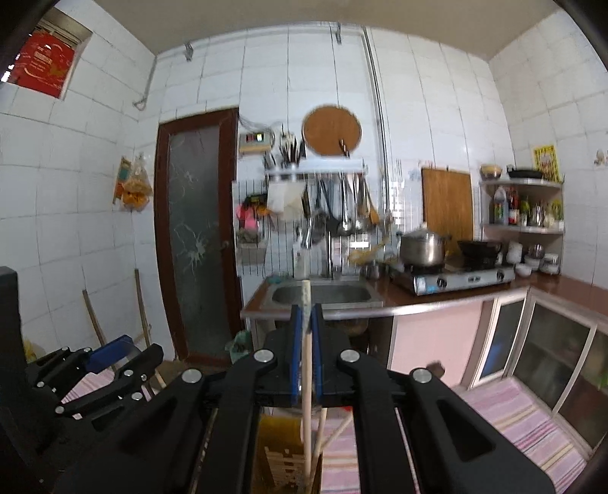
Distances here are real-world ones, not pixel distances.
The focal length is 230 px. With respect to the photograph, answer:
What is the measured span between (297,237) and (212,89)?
1241mm

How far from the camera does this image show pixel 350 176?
4.319 ft

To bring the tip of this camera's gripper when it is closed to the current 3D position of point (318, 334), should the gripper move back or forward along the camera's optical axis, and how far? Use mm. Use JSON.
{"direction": "back", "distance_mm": 37}

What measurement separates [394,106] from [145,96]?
6.268ft

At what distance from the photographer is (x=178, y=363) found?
1523 mm

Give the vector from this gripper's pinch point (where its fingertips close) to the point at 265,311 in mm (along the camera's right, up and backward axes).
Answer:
(-154, -204, -746)

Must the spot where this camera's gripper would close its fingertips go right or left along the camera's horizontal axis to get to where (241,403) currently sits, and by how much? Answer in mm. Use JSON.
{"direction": "left", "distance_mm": 19}

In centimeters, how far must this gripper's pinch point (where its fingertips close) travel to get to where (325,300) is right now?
88.4

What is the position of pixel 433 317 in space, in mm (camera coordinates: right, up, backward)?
(580, -307, -911)

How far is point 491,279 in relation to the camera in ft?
2.99

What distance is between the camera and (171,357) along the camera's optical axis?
1.55 metres

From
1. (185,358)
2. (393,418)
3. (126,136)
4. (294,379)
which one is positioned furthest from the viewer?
(185,358)

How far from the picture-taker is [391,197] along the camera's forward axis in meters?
1.35

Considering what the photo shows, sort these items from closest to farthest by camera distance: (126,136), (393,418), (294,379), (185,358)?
(393,418), (294,379), (126,136), (185,358)

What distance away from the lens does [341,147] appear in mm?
1319

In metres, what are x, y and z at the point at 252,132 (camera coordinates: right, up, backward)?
(-0.329, 0.730, -1.312)

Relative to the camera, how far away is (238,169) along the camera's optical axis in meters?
1.36

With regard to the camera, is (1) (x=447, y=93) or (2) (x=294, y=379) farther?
(1) (x=447, y=93)

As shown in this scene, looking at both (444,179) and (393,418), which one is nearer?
(393,418)

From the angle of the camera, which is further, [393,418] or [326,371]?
[326,371]

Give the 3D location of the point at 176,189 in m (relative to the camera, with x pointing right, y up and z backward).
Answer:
(-0.880, 0.412, -1.399)

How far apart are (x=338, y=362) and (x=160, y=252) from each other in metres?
1.73

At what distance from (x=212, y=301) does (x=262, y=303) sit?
707 mm

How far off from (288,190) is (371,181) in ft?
1.70

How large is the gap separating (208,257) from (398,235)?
1.17 metres

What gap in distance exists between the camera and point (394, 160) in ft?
4.39

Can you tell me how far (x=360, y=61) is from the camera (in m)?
1.25
